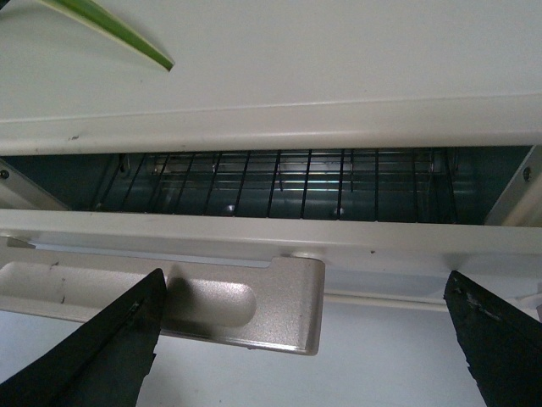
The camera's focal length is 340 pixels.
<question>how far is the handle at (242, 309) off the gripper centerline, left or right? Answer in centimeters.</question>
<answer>Left: 1.6 centimeters.</answer>
